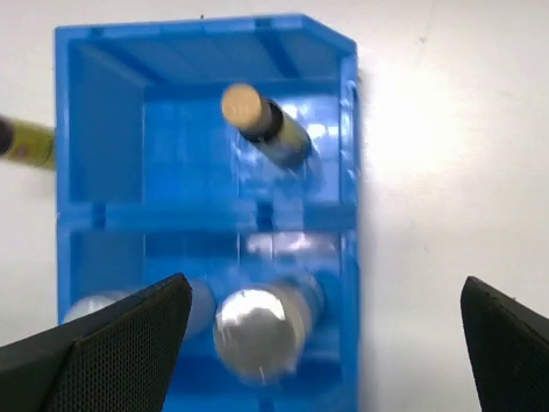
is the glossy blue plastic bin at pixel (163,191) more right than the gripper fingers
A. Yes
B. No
B
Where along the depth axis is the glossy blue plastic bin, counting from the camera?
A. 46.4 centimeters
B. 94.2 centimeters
A
